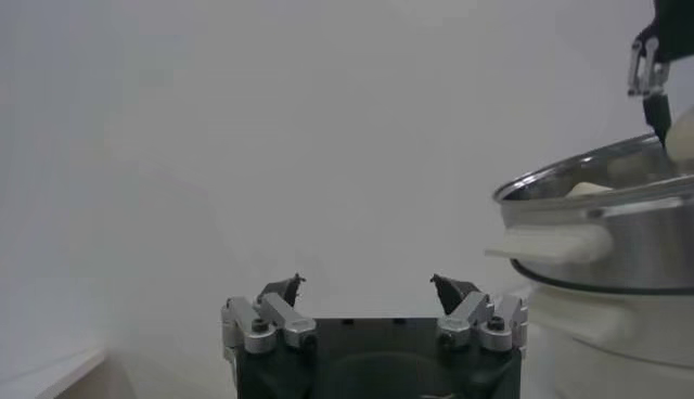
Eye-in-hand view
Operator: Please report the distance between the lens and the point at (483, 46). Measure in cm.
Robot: 64.4 cm.
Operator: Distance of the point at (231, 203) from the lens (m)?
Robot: 0.604 m.
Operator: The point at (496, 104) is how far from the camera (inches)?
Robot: 25.6 in.
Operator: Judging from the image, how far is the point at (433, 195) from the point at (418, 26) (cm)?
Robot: 29.9 cm.
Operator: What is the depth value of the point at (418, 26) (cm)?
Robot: 62.6 cm.
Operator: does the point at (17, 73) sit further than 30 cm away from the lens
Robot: Yes.
